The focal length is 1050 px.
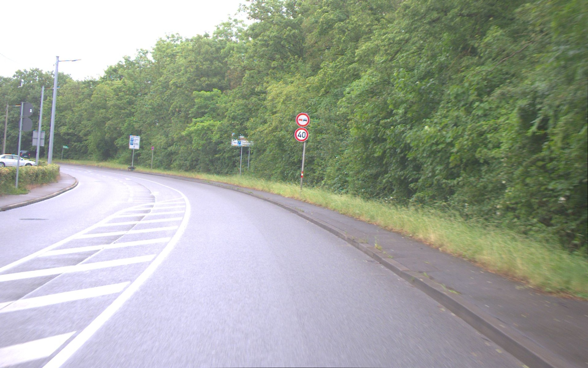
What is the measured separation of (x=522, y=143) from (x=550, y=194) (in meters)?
1.05

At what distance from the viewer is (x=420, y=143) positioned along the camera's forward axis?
30089 millimetres

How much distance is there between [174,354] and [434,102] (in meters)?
20.4

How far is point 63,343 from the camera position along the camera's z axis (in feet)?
29.4

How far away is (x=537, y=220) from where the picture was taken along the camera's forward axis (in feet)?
65.6

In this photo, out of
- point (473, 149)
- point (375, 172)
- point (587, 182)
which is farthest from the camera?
point (375, 172)

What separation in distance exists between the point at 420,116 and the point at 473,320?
20.0m

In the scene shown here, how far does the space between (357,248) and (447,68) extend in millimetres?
11740

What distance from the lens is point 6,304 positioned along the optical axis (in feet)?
37.5

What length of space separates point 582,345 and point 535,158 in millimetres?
11348

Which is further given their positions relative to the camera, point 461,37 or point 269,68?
point 269,68

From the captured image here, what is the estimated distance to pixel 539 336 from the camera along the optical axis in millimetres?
8930

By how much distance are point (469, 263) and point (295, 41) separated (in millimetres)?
54326

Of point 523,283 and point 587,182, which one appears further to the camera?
point 587,182

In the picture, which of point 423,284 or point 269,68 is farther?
point 269,68

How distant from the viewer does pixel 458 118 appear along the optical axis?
24379 mm

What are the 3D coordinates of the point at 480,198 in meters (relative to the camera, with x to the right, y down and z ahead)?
(4.24, 0.41, 23.57)

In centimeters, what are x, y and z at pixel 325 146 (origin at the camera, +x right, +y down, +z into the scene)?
(162, -163, 5090)

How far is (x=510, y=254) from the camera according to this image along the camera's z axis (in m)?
14.6

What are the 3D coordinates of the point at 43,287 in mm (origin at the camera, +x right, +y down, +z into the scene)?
(-3065, 1315, 12939)

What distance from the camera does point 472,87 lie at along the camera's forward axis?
25054mm

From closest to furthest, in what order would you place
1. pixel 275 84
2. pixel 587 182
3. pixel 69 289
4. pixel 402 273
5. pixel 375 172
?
1. pixel 69 289
2. pixel 402 273
3. pixel 587 182
4. pixel 375 172
5. pixel 275 84

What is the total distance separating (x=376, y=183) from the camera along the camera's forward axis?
40.0 metres
